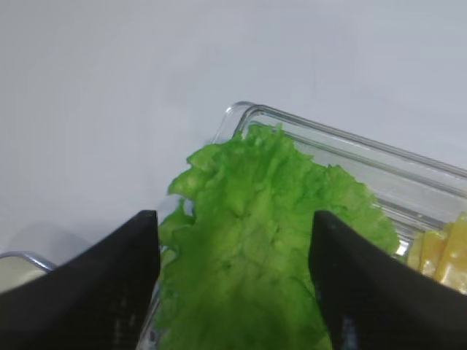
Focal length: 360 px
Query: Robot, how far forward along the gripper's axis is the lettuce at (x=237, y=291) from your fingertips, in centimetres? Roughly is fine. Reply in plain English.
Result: The forward offset of the lettuce at (x=237, y=291) from the gripper's fingertips along the approach axis is 3 cm.
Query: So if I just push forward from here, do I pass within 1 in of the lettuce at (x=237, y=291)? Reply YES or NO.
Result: NO.
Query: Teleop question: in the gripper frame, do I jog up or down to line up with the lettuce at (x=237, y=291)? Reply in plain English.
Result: In the gripper's own frame, the vertical direction toward the lettuce at (x=237, y=291) is down.
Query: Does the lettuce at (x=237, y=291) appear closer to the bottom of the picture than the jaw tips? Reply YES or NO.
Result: YES.
